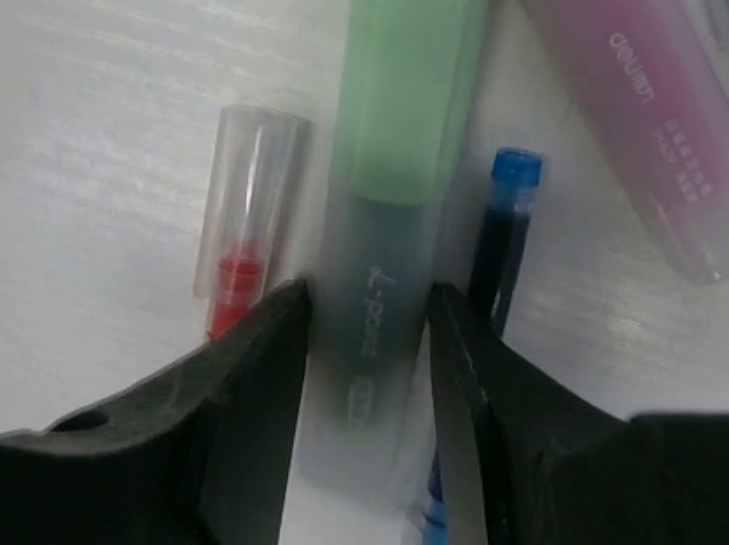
> The spot at [296, 191] — depth?
Options: 9.6 centimeters | 14.0 centimeters
14.0 centimeters
> The spot at [347, 313] — depth?
Options: 5.6 centimeters | 21.7 centimeters | 8.8 centimeters | 13.8 centimeters
13.8 centimeters
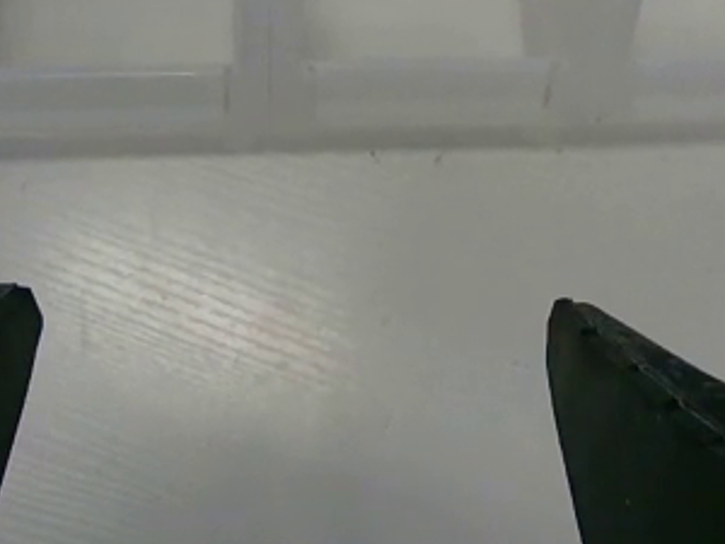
> The spot at [167, 56] — depth?
Options: 219.7 centimeters | 122.3 centimeters | 68.1 centimeters | 37.9 centimeters
37.9 centimeters
> The spot at [573, 223] — depth?
Options: 158.8 centimeters | 19.3 centimeters | 38.9 centimeters | 78.6 centimeters
38.9 centimeters
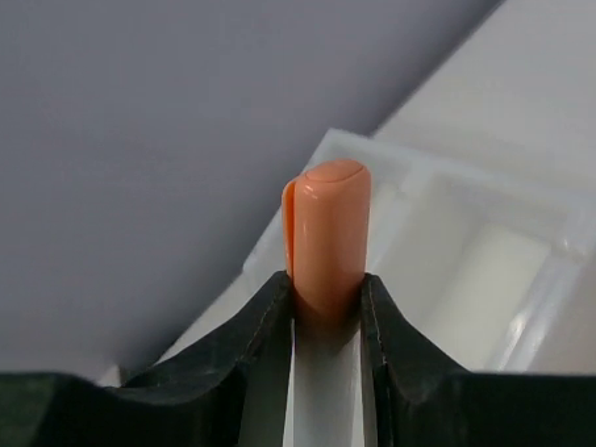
> The spot at [537, 166] — depth?
Options: 38.1 centimeters | 4.2 centimeters | 18.2 centimeters | 8.7 centimeters
38.1 centimeters
> The spot at [224, 284] — depth?
Options: 226.0 centimeters | 119.5 centimeters | 427.4 centimeters | 63.2 centimeters
63.2 centimeters
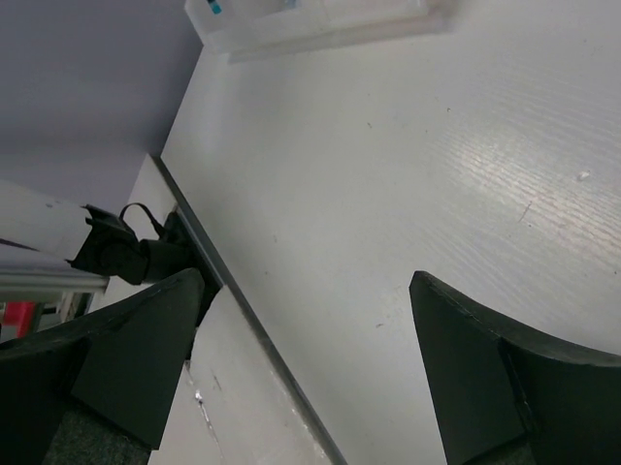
> The spot at [594, 69] — depth?
Options: 15.1 centimeters | 50.6 centimeters | 22.6 centimeters | 33.8 centimeters
22.6 centimeters
> The spot at [418, 43] — depth?
Options: 87.8 centimeters | 32.0 centimeters | 145.2 centimeters | 53.0 centimeters
32.0 centimeters
